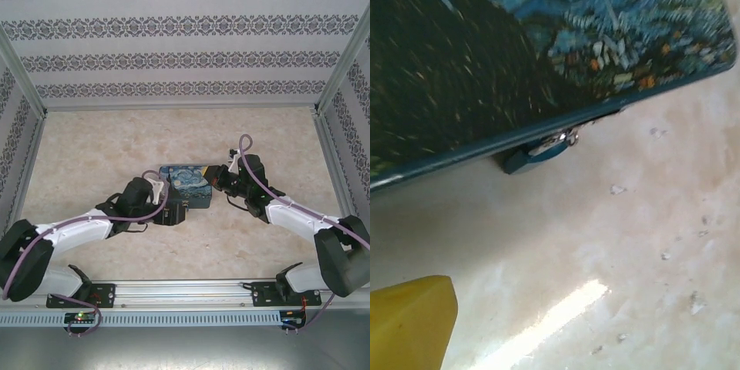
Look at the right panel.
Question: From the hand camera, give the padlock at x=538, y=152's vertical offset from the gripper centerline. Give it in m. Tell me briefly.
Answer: Shift 0.017 metres up to line up.

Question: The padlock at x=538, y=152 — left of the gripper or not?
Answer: Yes.

